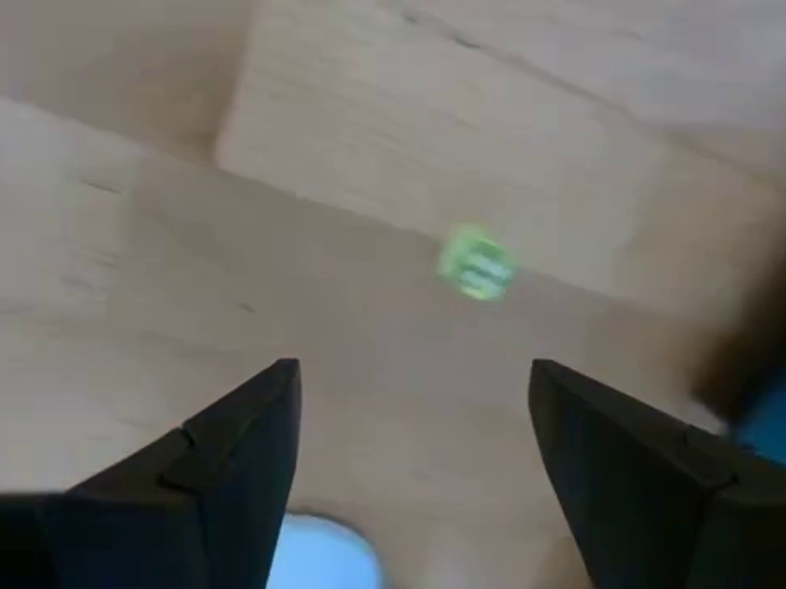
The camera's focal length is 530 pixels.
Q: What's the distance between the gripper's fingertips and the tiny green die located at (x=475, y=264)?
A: 52 mm
